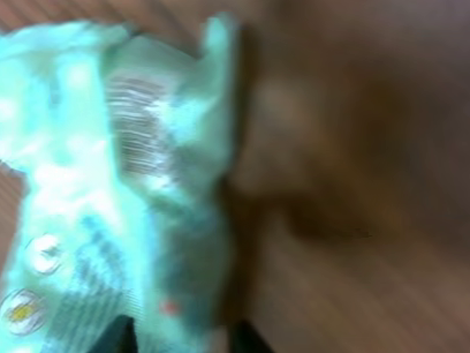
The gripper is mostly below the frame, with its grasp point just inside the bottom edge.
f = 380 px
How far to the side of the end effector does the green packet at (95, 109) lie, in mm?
To line the gripper up with the green packet at (95, 109), it needs to move 24 millimetres left.
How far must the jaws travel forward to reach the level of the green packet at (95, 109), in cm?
Ignoring sideways offset, the green packet at (95, 109) is ahead of the fingertips along the approach axis by 2.2 centimetres.
